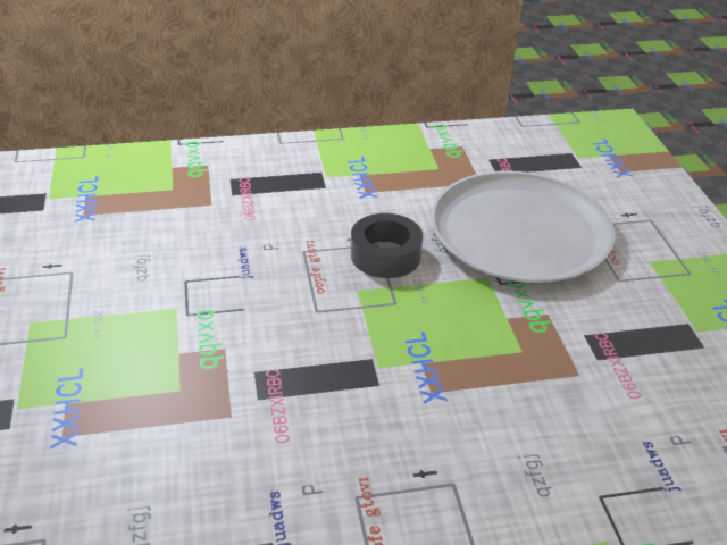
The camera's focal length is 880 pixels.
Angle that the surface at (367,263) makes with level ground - 90°
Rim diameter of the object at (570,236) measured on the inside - 12.8 cm
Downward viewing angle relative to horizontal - 40°
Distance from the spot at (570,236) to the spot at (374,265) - 15.2 cm
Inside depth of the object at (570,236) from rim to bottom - 0.9 cm
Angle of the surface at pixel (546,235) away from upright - 90°
